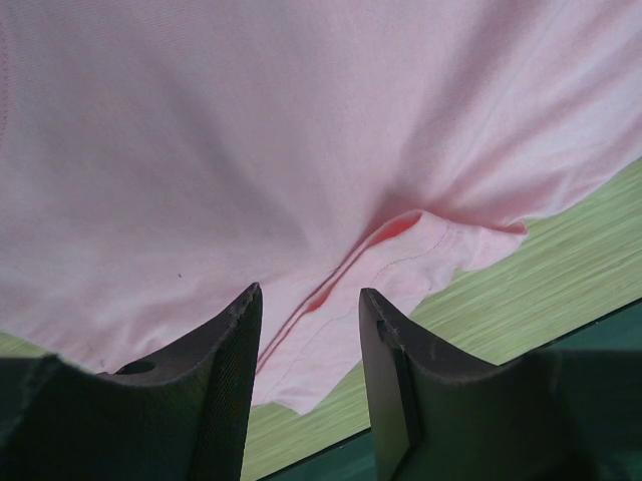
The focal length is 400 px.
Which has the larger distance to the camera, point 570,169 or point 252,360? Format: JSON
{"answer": "point 570,169"}

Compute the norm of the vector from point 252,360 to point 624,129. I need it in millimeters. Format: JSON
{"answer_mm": 202}

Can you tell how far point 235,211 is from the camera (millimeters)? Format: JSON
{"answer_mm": 162}

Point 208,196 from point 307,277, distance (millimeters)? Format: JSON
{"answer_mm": 66}

